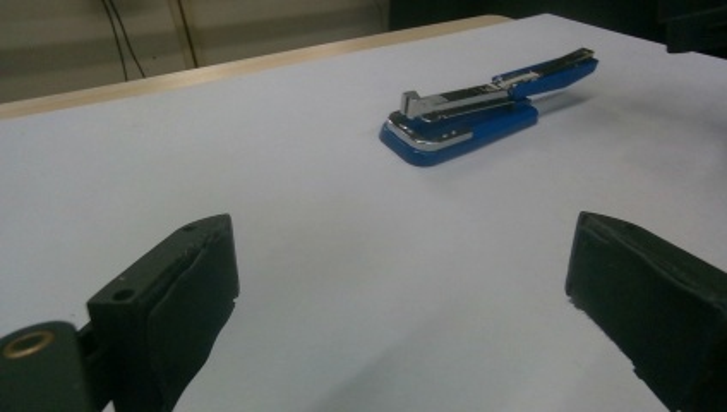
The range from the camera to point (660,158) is 280 mm.
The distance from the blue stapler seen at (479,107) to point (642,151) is 133 mm.
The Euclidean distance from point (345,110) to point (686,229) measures 252 mm.
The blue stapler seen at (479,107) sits 281 mm from the camera.
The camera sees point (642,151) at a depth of 287 mm.
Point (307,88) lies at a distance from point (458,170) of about 175 mm.
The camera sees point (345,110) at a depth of 323 mm.
